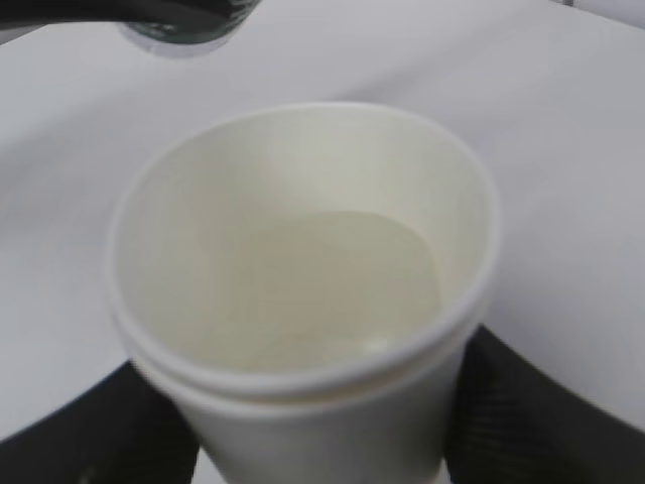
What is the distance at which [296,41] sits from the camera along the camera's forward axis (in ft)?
1.331

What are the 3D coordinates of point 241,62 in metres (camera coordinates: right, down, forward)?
(-0.068, -0.131, 0.404)

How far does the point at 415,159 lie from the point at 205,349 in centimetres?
6.0

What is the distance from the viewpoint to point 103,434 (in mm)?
68

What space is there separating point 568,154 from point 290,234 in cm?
18.2

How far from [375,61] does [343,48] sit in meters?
0.036

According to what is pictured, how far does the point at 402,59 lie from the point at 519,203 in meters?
0.160

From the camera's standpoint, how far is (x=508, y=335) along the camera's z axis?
0.190 meters

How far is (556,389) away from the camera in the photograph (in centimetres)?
7.9

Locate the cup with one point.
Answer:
[303,304]

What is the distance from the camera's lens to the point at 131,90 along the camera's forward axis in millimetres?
412

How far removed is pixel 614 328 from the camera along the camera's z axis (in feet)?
0.599

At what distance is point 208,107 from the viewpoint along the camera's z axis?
0.364 meters

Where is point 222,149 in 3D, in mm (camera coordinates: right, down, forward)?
(-23, -17, 111)

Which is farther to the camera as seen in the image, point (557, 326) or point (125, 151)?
point (125, 151)

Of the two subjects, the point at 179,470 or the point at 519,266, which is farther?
the point at 519,266

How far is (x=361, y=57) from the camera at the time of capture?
1.192 feet

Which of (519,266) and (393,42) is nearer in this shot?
(519,266)
